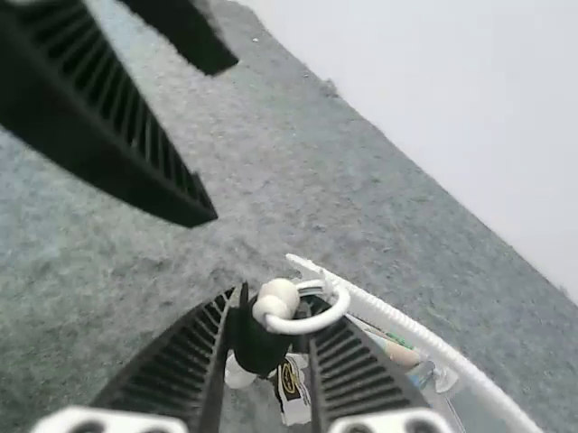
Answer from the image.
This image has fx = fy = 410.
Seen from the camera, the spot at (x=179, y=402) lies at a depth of 3.2 in.
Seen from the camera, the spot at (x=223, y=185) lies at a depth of 14.7 in.
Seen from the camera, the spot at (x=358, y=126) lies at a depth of 20.9 in.
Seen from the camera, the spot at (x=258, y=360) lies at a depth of 4.8 in.
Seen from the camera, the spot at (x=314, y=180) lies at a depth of 16.8 in.
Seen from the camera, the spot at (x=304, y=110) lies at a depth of 20.2 in.
